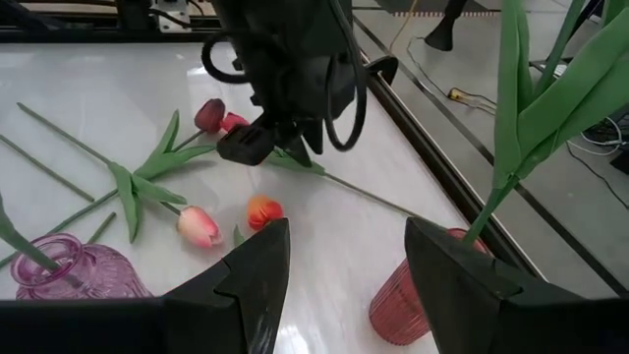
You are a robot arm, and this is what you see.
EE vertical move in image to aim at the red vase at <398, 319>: down
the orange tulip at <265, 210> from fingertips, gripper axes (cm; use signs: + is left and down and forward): (6.5, 8.8, 19.5)
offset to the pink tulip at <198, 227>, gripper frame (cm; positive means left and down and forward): (12.3, 9.0, 16.4)
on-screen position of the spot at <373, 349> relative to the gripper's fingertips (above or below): below
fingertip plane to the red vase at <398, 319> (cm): 10.3
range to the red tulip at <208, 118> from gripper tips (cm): 33.5
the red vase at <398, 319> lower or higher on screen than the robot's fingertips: lower
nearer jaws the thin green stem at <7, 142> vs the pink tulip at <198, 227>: pink tulip
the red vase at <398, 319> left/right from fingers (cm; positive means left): -5.3
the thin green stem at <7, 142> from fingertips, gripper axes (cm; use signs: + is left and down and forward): (36.4, 3.1, 25.1)
